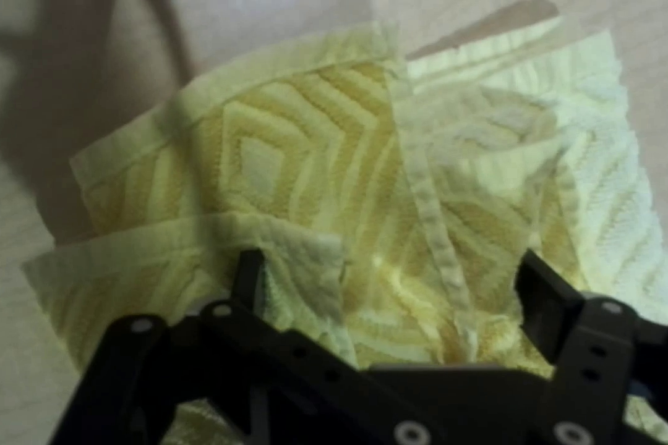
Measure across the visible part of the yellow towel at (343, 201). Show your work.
Actual size ≈ 19.3 cm
Edges: (87, 207), (650, 195)
Size in pixels = sqrt((650 - 87)^2 + (207 - 195)^2) = 563 px
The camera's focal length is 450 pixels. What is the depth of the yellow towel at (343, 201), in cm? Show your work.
Distance from the camera = focal length * actual size / size in pixels = 450 * 19.3 / 563 = 15.4 cm
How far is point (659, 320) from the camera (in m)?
0.157
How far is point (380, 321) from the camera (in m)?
0.154
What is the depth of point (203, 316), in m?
0.113
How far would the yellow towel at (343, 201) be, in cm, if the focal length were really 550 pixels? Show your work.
Distance from the camera = focal length * actual size / size in pixels = 550 * 19.3 / 563 = 18.9 cm
